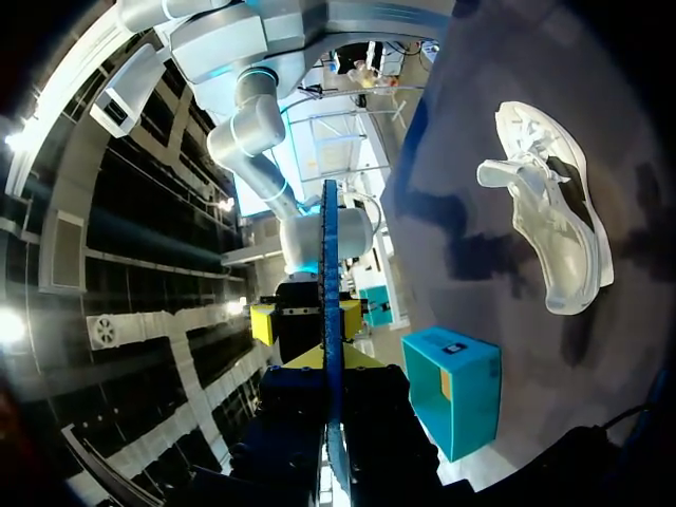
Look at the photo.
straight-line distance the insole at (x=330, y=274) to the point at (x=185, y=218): 5.50 metres
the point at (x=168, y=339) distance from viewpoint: 3.32 metres
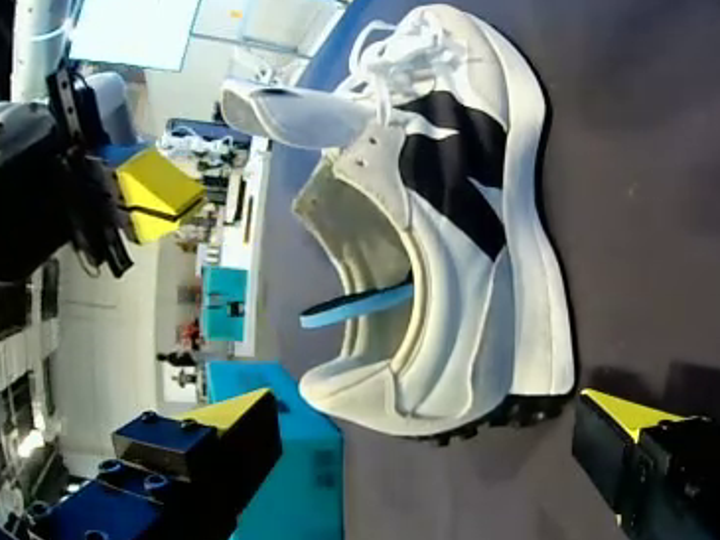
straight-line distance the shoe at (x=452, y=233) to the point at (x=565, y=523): 0.16 metres
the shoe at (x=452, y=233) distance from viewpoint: 0.17 metres
